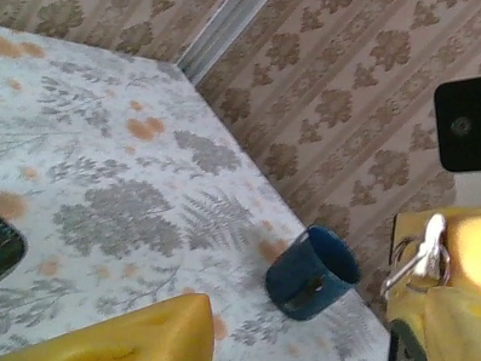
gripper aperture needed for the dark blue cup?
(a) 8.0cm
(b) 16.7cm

(a)

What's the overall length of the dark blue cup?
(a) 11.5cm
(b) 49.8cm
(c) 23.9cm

(a)

